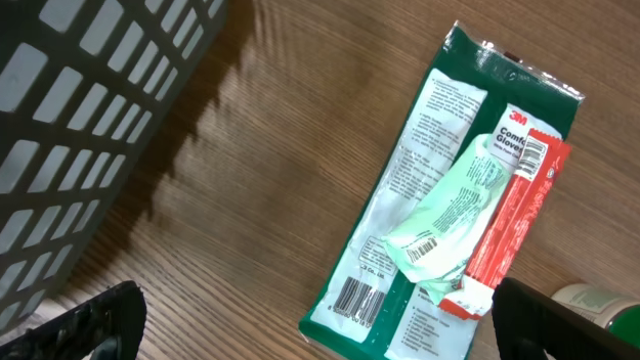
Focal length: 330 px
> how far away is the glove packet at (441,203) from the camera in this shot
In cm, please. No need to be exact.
26cm.
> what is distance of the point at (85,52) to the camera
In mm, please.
159mm.
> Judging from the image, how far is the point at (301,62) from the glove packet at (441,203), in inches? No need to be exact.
7in.
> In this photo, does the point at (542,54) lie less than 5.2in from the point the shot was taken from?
Nope.
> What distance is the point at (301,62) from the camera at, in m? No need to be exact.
0.30m.
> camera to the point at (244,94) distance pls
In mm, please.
292mm.
